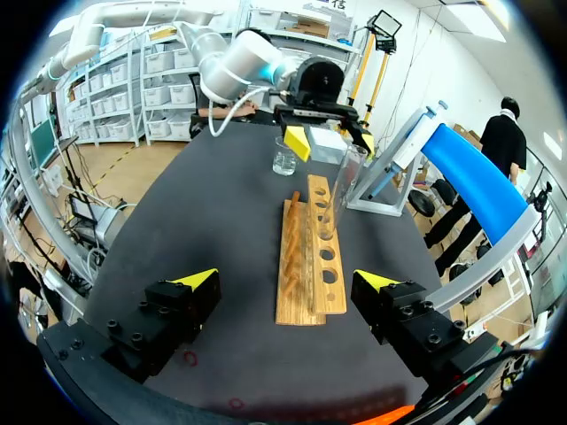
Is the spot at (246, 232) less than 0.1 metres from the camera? No.
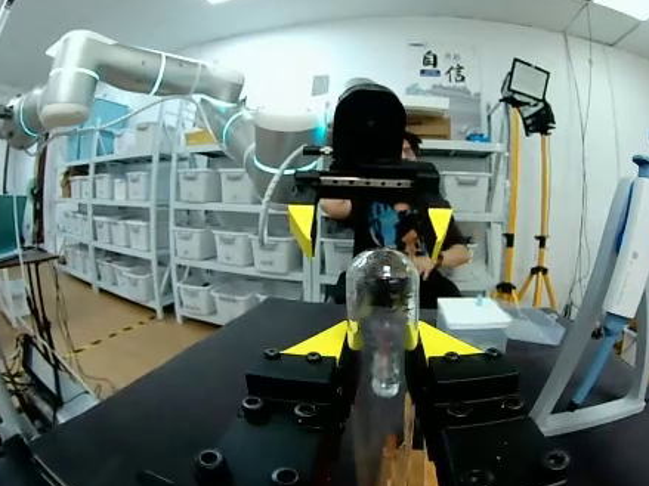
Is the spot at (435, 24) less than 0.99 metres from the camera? No.
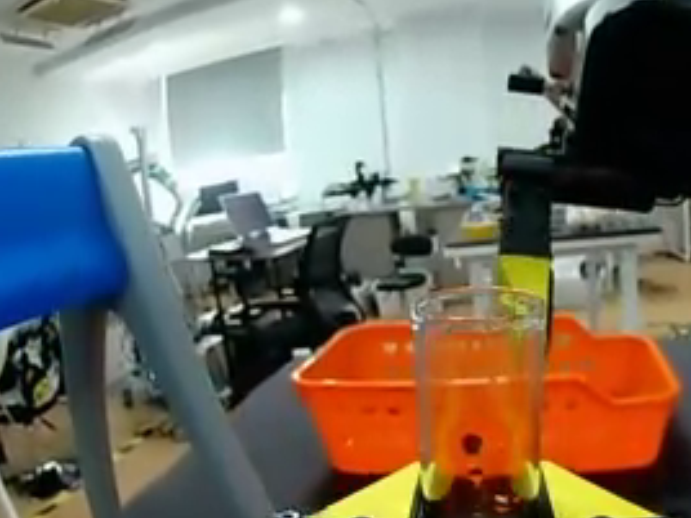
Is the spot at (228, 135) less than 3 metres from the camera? No.
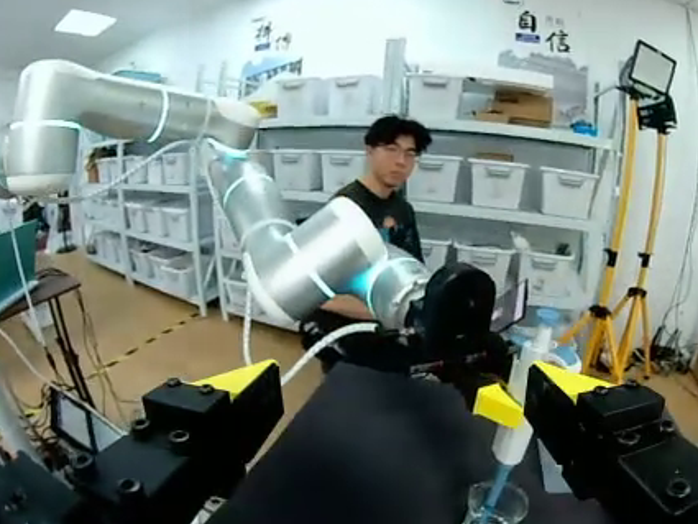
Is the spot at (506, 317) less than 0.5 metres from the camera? No.
